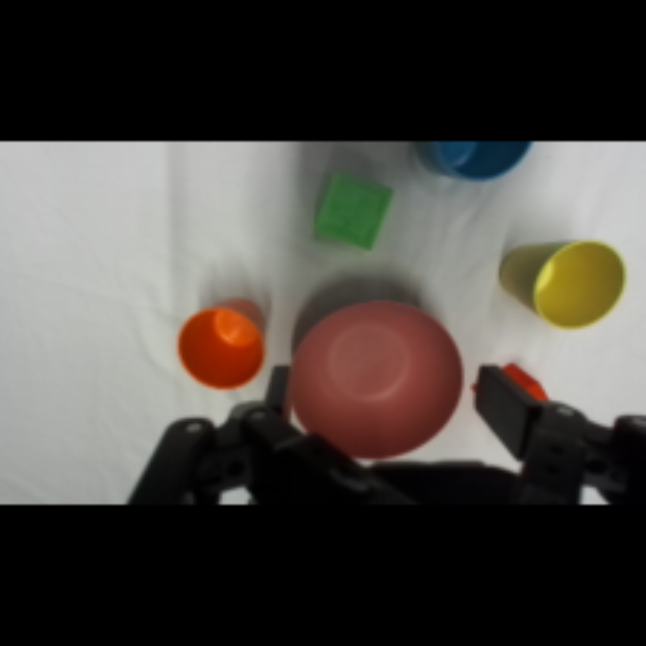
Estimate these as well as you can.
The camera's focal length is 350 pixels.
In the image, which direction should the green block located at (353,211) be nudged to increase its distance from the blue cup located at (462,160), left or right? Format: JSON -> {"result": "left"}
Someone faces the lens and wants the blue cup located at (462,160). Starting from the yellow cup located at (569,286), which way should they reach, their right or left? Format: JSON -> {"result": "right"}
Suppose the frame were flipped horizontally; would the green block located at (353,211) then be rightward of the yellow cup located at (569,286)? Format: JSON -> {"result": "yes"}
